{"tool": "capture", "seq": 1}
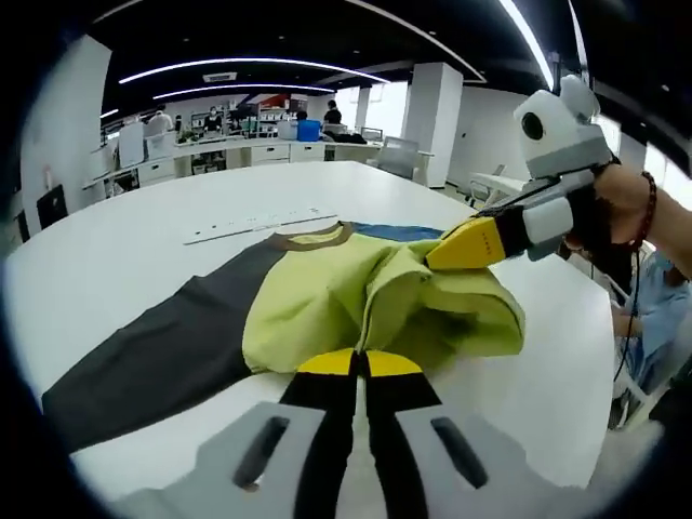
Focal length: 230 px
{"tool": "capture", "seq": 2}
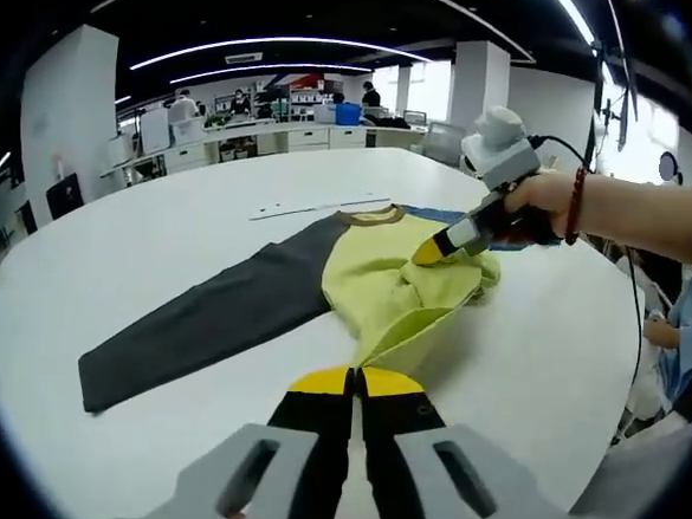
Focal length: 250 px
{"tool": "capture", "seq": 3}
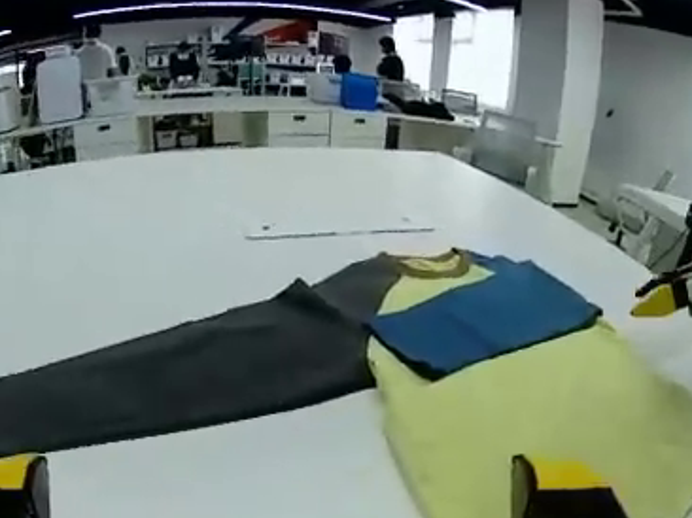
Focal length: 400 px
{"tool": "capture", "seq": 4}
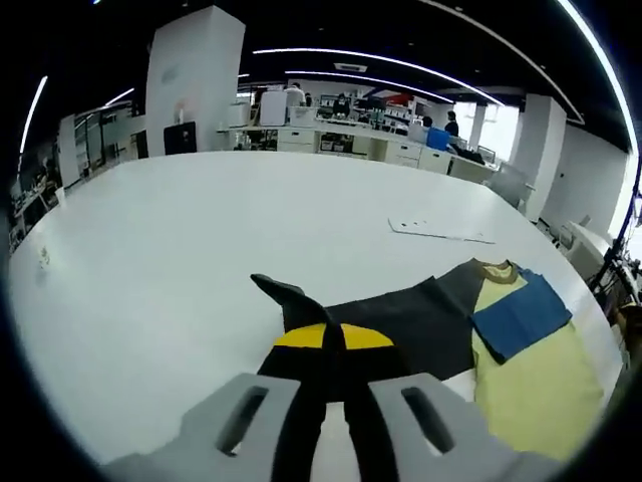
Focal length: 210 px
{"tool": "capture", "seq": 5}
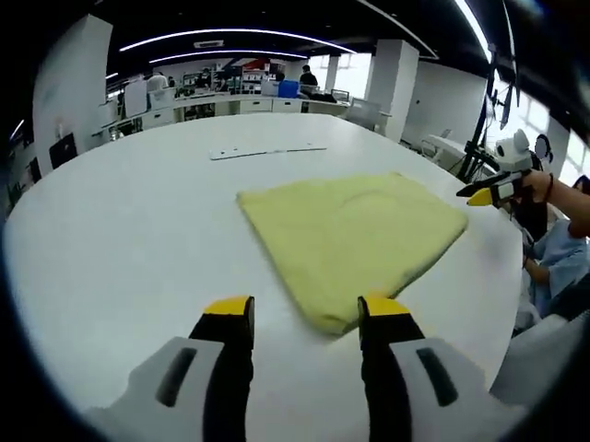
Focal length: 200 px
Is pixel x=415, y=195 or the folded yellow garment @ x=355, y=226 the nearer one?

folded yellow garment @ x=355, y=226

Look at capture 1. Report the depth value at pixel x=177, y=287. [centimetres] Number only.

20.6

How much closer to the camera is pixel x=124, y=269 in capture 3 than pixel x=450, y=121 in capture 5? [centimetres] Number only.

268.6

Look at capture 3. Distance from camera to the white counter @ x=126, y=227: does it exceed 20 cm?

Yes.

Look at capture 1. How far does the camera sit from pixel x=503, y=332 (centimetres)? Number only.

12.3

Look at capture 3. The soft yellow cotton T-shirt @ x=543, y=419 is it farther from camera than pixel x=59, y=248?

No.

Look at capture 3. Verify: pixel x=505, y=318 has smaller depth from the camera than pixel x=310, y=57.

Yes.

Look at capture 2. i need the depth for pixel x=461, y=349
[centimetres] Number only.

20.7

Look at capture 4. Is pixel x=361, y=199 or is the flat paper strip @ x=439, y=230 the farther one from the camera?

pixel x=361, y=199

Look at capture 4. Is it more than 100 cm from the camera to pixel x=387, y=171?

No.

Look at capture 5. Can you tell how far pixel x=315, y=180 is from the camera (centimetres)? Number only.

33.8

